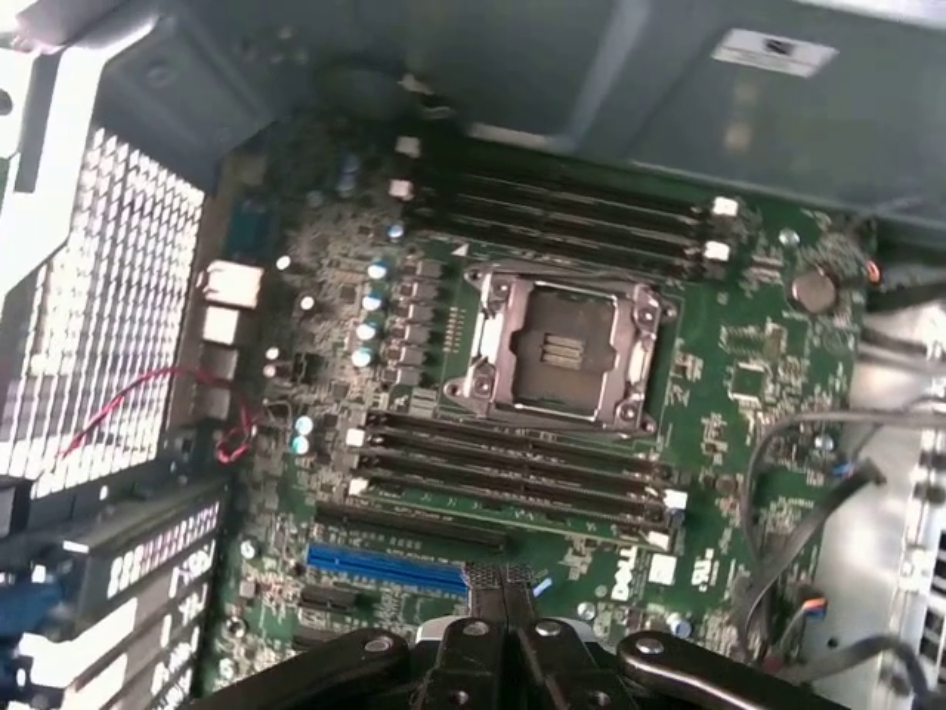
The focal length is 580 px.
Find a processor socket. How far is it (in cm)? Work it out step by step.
Location: (560, 352)
Edges: (474, 335), (650, 363)
Size in the image = sqrt((650 - 474)^2 + (363 - 335)^2) = 178 px
Real size ≈ 8.4 cm
Distance from the camera = focal length * real size / size in the image = 580 * 8.4 / 178 = 27.4 cm
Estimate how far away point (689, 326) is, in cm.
28.2
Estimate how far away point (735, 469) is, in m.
0.282
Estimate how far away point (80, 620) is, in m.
0.171
